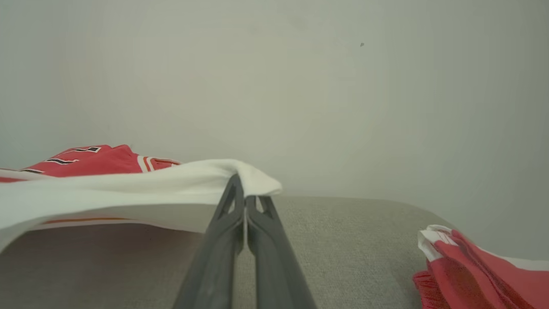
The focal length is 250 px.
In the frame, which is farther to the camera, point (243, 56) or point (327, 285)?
point (243, 56)

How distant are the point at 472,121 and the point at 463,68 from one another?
10.5cm

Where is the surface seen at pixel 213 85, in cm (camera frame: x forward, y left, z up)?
(43.1, 10.5, 11.8)

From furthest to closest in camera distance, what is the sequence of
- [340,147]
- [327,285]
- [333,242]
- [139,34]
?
[340,147] → [139,34] → [333,242] → [327,285]

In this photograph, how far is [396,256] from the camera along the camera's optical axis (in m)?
0.267

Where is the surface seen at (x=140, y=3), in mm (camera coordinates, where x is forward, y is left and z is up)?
(383, 207, 233)

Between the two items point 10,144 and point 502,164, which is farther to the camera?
point 502,164

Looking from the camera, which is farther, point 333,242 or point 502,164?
point 502,164

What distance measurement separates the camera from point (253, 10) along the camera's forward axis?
0.406 m

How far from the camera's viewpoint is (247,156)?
1.558 ft

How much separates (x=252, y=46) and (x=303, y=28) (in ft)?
0.284

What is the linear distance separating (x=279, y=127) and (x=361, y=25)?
0.208 meters

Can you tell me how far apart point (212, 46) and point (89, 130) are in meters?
0.266

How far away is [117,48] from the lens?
39.7 centimetres

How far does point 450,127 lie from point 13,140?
2.685ft

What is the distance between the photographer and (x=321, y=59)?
440 millimetres

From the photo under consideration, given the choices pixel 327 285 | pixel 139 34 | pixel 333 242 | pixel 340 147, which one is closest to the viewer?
pixel 327 285

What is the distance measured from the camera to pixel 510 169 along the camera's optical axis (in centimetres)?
55.9

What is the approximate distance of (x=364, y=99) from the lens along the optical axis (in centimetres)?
46.8

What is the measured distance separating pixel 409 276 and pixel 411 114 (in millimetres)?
334

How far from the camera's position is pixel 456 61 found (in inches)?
18.36

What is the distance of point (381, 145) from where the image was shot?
19.58 inches

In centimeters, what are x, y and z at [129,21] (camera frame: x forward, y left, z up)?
(38.9, 22.7, 21.0)
